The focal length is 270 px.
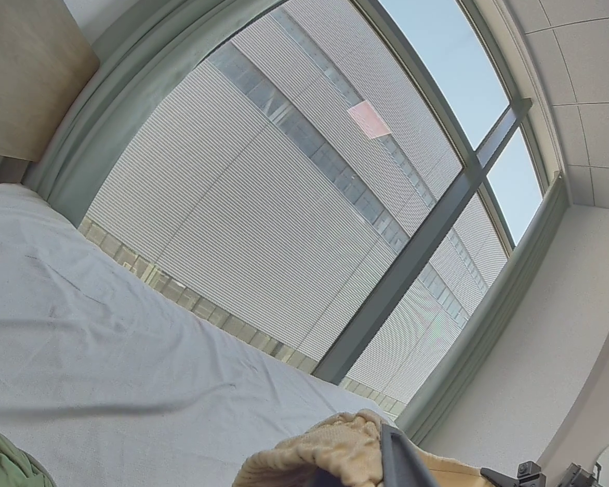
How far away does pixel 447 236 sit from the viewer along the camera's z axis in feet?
5.098

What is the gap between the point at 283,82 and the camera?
117.5cm

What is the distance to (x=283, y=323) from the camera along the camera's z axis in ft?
4.375

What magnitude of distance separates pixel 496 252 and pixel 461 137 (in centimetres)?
97.4

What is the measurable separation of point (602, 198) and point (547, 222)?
643mm

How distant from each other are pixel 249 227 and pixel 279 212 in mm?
152

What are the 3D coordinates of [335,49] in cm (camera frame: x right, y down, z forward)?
(11.2, -98.0, 122.7)

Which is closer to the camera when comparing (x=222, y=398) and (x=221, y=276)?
(x=222, y=398)

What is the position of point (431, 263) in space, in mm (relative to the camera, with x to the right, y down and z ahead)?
(768, 107, 1524)

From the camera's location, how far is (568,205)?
6.131ft

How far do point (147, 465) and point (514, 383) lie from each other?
7.081 ft

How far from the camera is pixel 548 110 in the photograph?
57.68 inches

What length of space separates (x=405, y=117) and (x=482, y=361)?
183.5cm

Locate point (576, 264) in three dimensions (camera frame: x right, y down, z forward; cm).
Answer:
(222.9, 8.5, 151.9)

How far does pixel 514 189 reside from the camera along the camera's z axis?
1.799 metres

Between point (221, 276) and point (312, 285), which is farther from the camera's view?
point (312, 285)

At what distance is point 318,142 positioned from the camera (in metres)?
1.274

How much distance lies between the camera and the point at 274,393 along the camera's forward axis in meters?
0.802

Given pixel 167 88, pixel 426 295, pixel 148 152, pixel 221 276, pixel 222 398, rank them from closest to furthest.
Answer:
pixel 222 398 → pixel 167 88 → pixel 148 152 → pixel 221 276 → pixel 426 295

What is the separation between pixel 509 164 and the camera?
1.738 metres

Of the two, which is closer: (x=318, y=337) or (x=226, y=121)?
(x=226, y=121)

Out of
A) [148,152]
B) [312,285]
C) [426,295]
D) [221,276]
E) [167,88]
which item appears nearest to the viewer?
[167,88]

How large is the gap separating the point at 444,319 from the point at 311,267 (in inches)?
40.91
